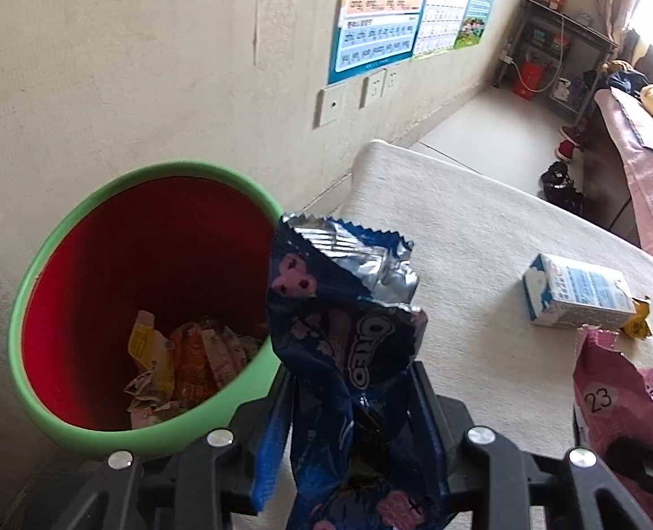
Does the surface at (x=186, y=291) sit beyond the 75 cm mark from the camera? Reply YES or NO.
Answer: NO
The surface at (x=401, y=93) — depth in cm?
Answer: 93.2 cm
Work out how far the surface at (x=526, y=44) is from the camera's viewpoint. Use cm.
Answer: 176.2 cm
Which is nearest the camera out of the surface at (x=621, y=250) and the surface at (x=310, y=474)?
Answer: The surface at (x=310, y=474)
Distance of the surface at (x=139, y=281) from camera < 20 cm? Reply YES or NO.
Answer: NO
Give me the range from the camera to the surface at (x=544, y=362). Use cm.
Answer: 23.1 cm
